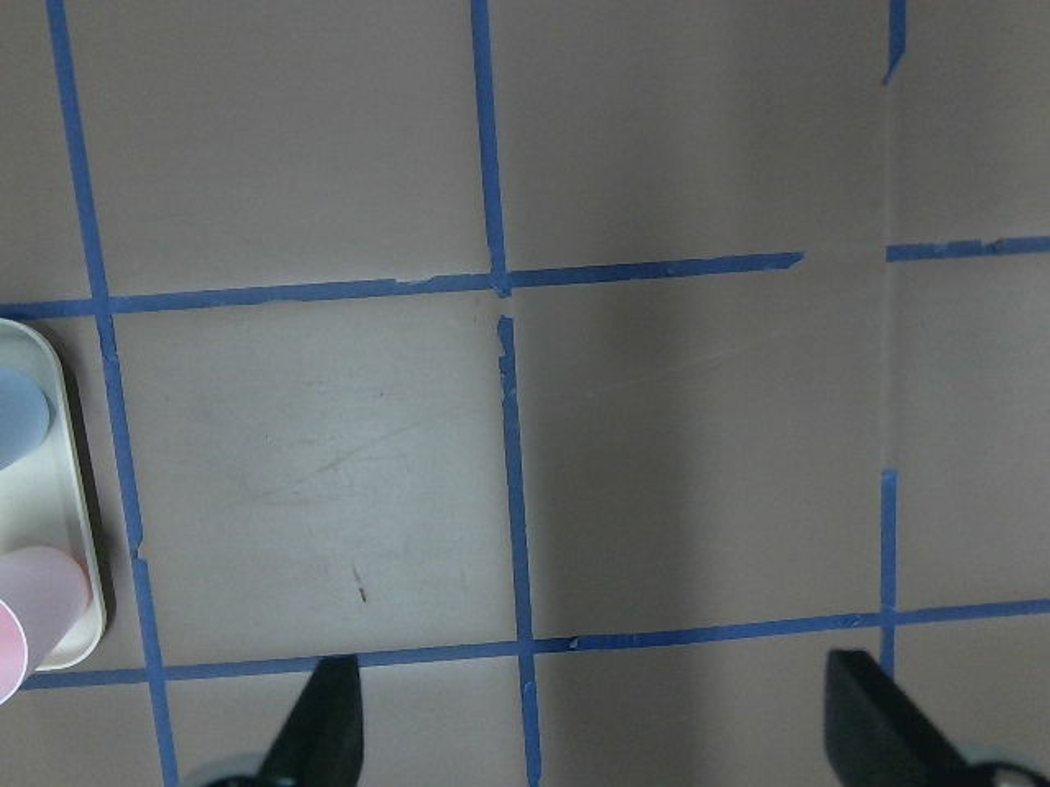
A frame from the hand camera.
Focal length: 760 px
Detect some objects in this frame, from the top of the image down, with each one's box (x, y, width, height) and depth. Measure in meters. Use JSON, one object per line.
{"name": "white tray", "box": [0, 320, 107, 351], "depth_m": 0.472}
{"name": "blue plastic cup", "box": [0, 367, 51, 104], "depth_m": 0.435}
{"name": "pink plastic cup", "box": [0, 546, 90, 157], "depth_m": 0.433}

